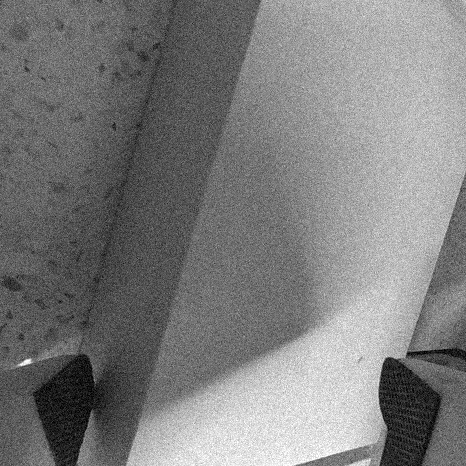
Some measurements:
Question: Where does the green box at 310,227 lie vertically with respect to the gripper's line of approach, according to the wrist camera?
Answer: 2.9cm up

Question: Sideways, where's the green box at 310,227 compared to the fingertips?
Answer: 1.9cm right

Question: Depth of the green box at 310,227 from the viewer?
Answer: 10.0cm

